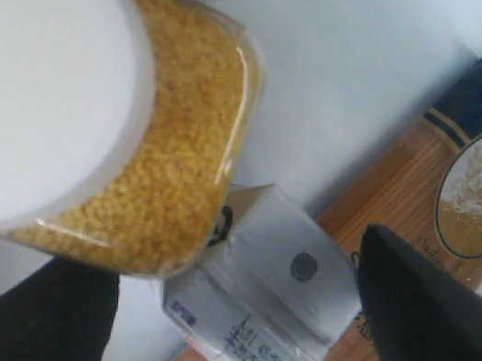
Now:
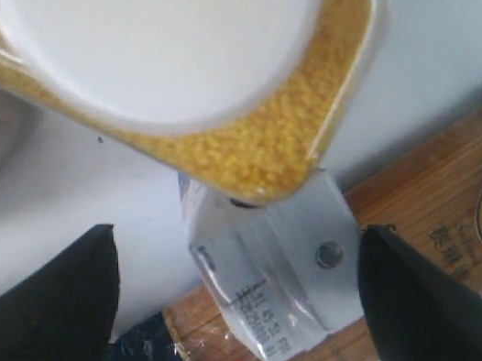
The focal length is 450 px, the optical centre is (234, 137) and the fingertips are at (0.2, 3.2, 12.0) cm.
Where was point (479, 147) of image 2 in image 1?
[425, 159]
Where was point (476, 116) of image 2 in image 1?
[416, 130]
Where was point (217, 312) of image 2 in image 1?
out of view
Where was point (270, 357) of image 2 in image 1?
out of view
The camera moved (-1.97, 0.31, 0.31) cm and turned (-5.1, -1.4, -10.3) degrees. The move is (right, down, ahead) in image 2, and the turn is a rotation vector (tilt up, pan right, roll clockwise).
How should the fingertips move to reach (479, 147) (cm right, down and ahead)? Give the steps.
In image 1: (425, 159)
Lens distortion: small
Corrected for the turn = (425, 159) rotated by (5.1, 1.4, 10.3) degrees = (434, 154)
Parallax in x = 434 - 479 = -45 px
Pixels from centre = 434 - 234 = 200 px
Depth = (focal length * move right - pixels from centre * move ahead) / parallax = (450 * (-1.97) - 200 * 0.31) / (-45) = (-886.5 - 62) / (-45) = -948.5 / (-45) = 21.1 cm
Right of the camera = (x - centre x) * depth / focal length = (479 - 234) * 21.1 / 450 = 11.5 cm
Down from the camera = (y - centre y) * depth / focal length = (147 - 137) * 21.1 / 450 = 0.5 cm
Offset = (right, down, depth) - fingertips = (11.5, 0.5, 21.1) - (0.2, 3.2, 12.0) = (11.3, -2.7, 9.1) cm
If I closed now, would that point be between the fingertips? no
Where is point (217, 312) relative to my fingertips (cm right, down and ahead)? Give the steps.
In image 1: out of view, so can't triangulate
Estimated depth: about 20.7 cm
Right of the camera = (x - centre x) * depth / focal length = (217 - 234) * 20.7 / 450 = -0.8 cm
Down from the camera = (y - centre y) * depth / focal length = (312 - 137) * 20.7 / 450 = 8.1 cm
Offset = (right, down, depth) - fingertips = (-0.8, 8.1, 20.7) - (0.2, 3.2, 12.0) = (-1.0, 4.9, 8.7) cm
If I closed now, would that point be between the fingertips? no
